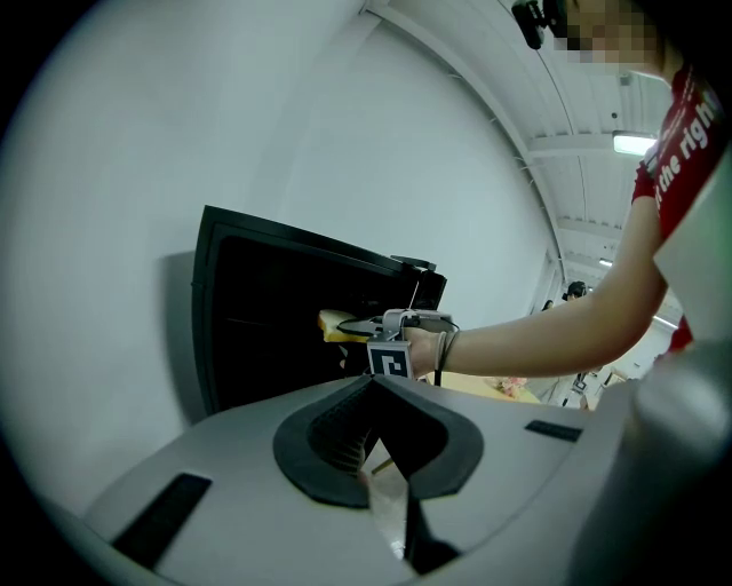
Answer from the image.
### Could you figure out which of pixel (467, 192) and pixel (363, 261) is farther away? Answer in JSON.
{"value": "pixel (467, 192)"}

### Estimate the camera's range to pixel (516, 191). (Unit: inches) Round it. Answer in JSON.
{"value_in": 57}

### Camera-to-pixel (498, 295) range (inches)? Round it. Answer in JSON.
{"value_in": 68}

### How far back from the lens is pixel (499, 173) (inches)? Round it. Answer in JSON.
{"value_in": 49}

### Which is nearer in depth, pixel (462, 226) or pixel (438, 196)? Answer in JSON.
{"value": "pixel (438, 196)"}

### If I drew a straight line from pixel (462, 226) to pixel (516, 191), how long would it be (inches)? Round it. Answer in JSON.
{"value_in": 47}

